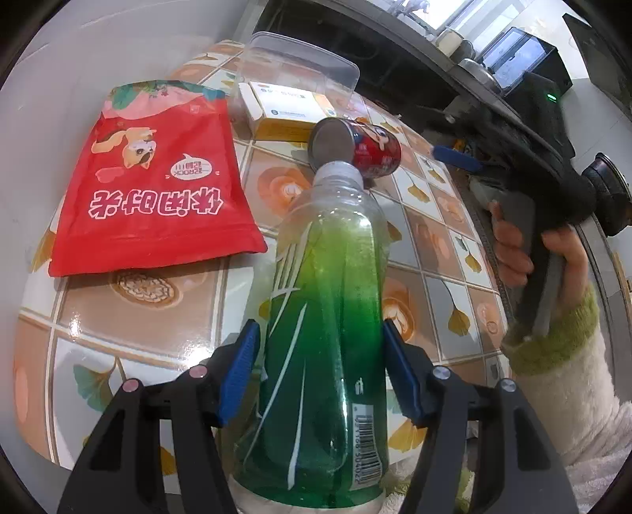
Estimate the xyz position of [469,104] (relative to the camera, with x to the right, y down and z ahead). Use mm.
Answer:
(681, -716, 736)

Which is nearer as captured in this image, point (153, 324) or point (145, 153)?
point (153, 324)

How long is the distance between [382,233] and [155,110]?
0.721ft

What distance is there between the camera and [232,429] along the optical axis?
10.3 cm

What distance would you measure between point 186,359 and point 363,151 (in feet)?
0.679

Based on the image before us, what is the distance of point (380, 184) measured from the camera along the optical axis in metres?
0.285

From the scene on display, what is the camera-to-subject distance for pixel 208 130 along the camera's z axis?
177 mm

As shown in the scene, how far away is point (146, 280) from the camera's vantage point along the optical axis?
113mm

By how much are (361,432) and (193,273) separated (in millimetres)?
121

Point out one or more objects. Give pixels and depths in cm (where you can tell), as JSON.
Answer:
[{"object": "tiled table", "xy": [138, 312], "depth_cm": 10.4}, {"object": "red drink can", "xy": [356, 148], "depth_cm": 19.1}, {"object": "red snack bag", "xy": [154, 186], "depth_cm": 13.3}, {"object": "yellow-and-white medicine box", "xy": [284, 109], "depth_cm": 21.2}, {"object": "green plastic bottle", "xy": [328, 328], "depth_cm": 9.5}, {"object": "clear plastic container", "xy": [300, 67]}]

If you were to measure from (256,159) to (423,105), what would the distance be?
1.452 metres

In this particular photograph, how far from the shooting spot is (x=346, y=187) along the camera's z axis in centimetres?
13.3

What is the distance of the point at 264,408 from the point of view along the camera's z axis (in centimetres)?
8.4

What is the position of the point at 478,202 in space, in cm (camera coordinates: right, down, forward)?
(67.4, -26.7, 82.4)

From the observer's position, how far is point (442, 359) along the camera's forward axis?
0.197 meters

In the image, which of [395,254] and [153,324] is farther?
[395,254]

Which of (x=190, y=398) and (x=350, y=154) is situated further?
(x=350, y=154)

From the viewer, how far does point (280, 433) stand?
0.076m
